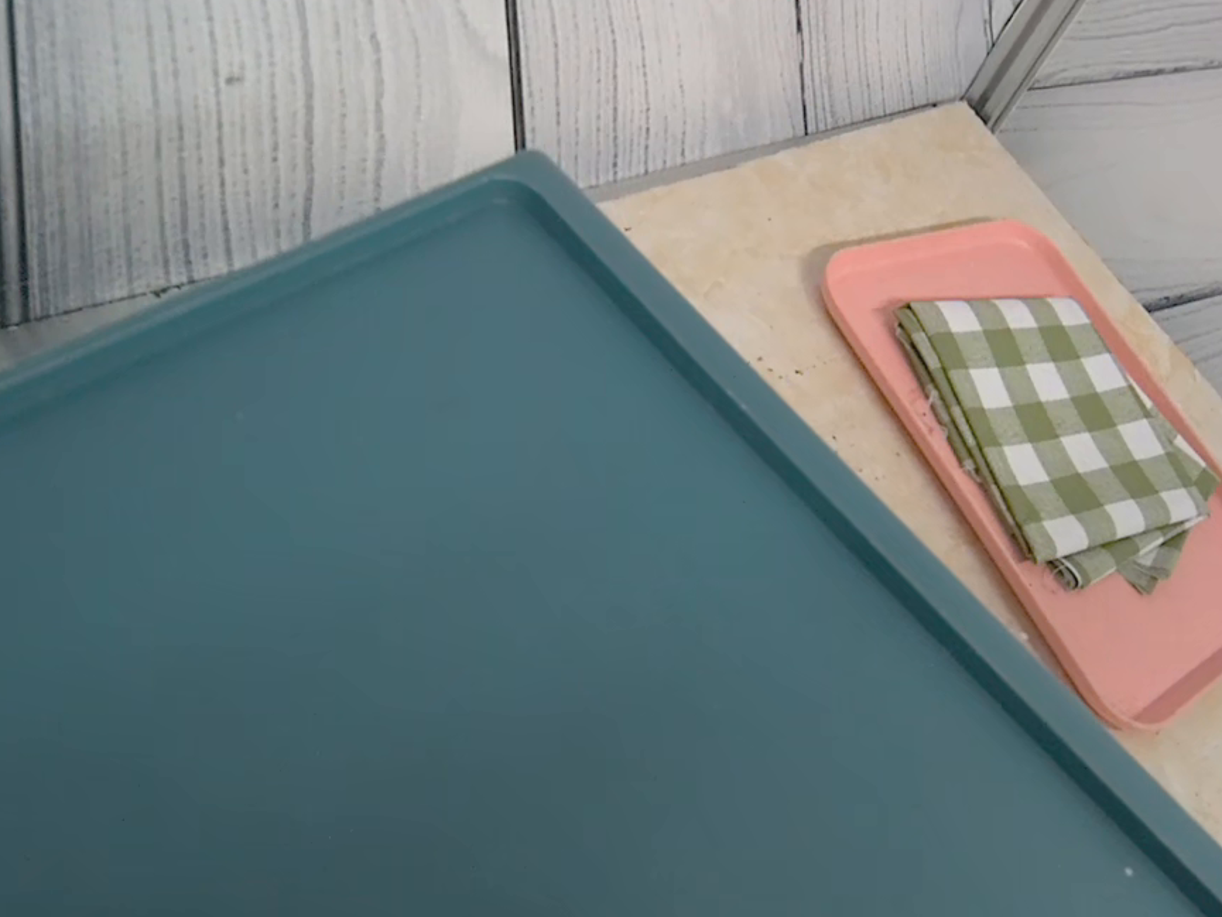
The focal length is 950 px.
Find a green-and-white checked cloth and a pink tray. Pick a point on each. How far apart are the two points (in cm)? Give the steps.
Green-and-white checked cloth: at (1078, 454), depth ≈ 54.5 cm
Pink tray: at (1143, 653), depth ≈ 51.1 cm
Gap across the image ≈ 10.6 cm
Depth gap = 54.5 - 51.1 = 3.4 cm
Total distance = √(gap across the image² + depth gap²) = √(10.6² + 3.4²) = 11.1 cm
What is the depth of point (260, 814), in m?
0.116
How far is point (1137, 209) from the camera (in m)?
0.719
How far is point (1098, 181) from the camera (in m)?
0.731
